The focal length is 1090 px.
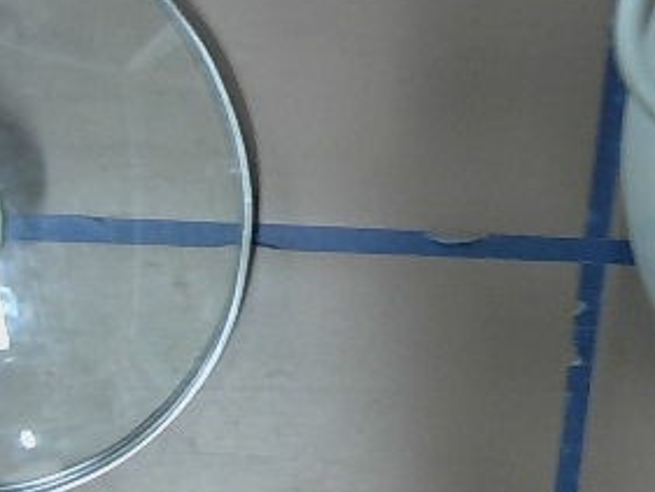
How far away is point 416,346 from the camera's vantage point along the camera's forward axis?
417 mm

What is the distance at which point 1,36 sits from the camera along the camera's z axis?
1.306 feet

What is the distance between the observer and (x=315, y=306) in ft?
1.36

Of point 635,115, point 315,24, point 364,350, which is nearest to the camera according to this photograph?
point 635,115

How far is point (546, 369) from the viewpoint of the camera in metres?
0.42

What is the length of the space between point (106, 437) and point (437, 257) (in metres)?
0.15

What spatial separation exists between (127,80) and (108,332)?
9.6 centimetres

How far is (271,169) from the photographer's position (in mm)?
405

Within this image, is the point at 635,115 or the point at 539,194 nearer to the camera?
the point at 635,115

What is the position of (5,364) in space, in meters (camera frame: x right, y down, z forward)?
(-0.124, 0.046, 0.424)

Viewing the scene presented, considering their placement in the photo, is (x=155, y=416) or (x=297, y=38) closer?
(x=297, y=38)

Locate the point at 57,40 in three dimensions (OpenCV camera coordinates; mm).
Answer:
(-97, -74, 398)

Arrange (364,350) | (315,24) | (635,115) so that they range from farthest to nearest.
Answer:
(364,350) → (315,24) → (635,115)

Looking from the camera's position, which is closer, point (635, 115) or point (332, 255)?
point (635, 115)

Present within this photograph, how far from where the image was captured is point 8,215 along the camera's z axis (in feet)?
1.35

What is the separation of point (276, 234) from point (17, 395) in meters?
0.12

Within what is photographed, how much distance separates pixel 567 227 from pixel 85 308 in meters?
0.18

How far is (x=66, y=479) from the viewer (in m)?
0.43

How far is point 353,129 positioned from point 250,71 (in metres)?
0.04

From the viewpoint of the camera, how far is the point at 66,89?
40.1cm

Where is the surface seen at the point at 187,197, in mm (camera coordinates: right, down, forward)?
(-52, -18, 408)

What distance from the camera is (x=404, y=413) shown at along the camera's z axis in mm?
423
